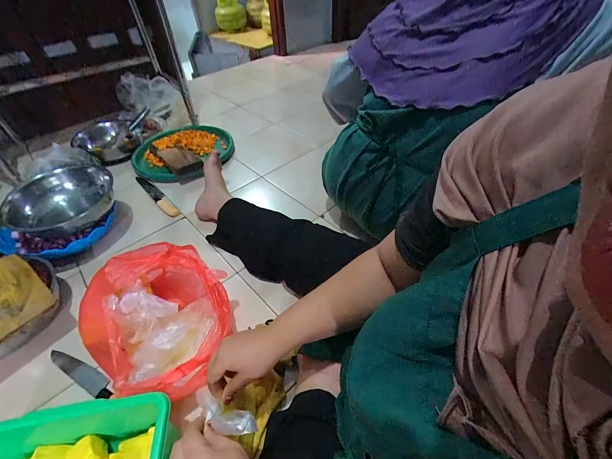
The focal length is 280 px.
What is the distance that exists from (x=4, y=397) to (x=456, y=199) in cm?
83.1

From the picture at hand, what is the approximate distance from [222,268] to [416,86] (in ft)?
1.978

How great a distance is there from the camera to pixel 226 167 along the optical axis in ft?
3.630

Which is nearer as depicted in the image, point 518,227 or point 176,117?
point 518,227

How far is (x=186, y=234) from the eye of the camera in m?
0.828

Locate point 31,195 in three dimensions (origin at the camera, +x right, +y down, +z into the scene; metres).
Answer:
(-0.708, -0.087, 0.726)

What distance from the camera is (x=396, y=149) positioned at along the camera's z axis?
58.5 cm

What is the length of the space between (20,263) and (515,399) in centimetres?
89.8

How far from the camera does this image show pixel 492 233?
195mm

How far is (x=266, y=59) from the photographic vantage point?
6.444 feet

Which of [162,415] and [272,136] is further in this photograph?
[272,136]

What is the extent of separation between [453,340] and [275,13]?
1765 millimetres

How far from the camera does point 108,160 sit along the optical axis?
1.082 m

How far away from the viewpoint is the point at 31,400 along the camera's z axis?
0.529m

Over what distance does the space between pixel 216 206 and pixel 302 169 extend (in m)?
0.382

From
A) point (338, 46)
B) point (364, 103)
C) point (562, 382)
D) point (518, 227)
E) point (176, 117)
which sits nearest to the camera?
point (562, 382)

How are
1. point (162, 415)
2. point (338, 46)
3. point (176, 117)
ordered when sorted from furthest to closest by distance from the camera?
point (338, 46) → point (176, 117) → point (162, 415)

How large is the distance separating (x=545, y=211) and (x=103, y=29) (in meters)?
1.710

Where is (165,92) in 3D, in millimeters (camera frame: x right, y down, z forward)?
(-625, -610, 1253)

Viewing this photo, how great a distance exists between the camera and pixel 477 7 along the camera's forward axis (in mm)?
478

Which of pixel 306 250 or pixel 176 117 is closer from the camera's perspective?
pixel 306 250

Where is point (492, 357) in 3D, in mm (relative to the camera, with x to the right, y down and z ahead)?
(113, 78, 171)

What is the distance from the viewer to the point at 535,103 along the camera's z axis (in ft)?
0.621
